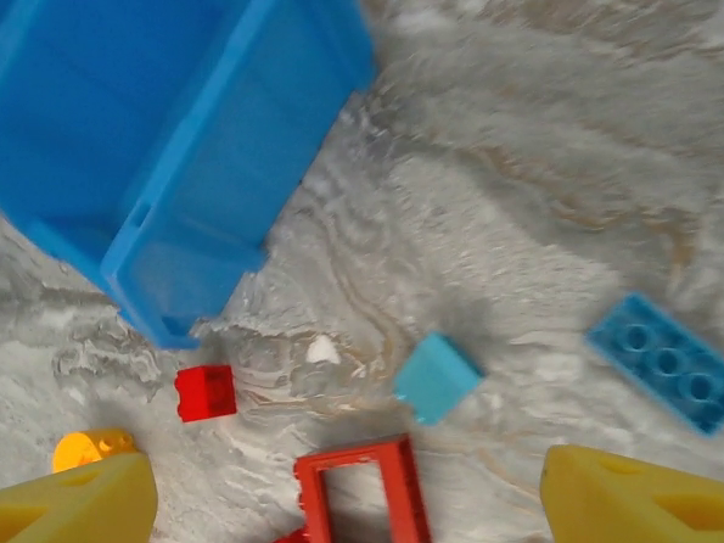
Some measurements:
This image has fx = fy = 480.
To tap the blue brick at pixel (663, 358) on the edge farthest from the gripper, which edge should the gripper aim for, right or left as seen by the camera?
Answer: Right
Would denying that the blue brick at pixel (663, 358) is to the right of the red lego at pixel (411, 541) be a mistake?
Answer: Yes
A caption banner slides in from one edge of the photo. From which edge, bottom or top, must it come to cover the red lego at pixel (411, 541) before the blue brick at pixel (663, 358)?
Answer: Bottom
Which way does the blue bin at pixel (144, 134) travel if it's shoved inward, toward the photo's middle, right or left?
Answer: Right
